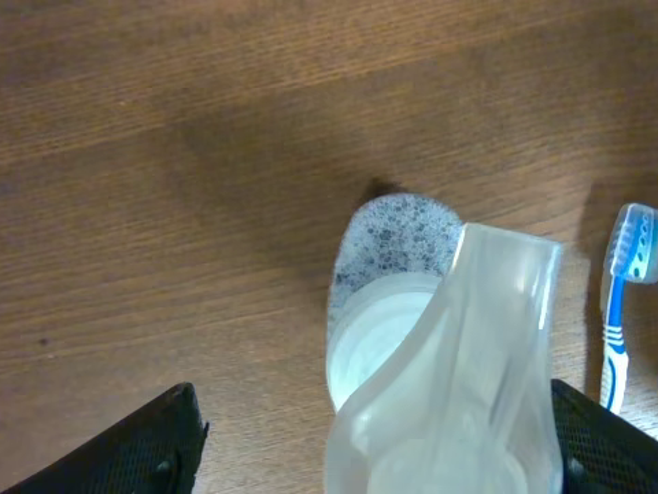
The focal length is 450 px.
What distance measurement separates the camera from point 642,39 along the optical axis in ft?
0.644

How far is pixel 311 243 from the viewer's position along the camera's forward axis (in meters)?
0.227

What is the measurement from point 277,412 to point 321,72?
17.6cm

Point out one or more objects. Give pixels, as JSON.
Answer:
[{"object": "pump bottle", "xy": [440, 371]}]

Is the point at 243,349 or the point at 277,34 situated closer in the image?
the point at 277,34

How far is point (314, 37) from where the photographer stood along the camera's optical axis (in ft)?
0.700

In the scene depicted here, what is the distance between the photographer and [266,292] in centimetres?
23.3

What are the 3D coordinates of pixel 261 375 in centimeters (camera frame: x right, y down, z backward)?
(-3.5, 6.8, -23.9)

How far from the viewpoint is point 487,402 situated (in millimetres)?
87

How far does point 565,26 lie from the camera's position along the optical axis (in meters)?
0.200

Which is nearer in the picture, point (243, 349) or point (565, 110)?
point (565, 110)

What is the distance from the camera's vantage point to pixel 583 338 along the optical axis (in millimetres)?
218

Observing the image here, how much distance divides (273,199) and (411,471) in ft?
0.528

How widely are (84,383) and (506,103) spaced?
0.261 m

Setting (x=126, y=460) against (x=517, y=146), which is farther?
(x=517, y=146)

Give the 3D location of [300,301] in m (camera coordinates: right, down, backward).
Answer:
(-0.014, 0.028, -0.231)

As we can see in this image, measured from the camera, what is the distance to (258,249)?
0.230m

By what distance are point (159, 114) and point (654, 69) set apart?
0.241 meters
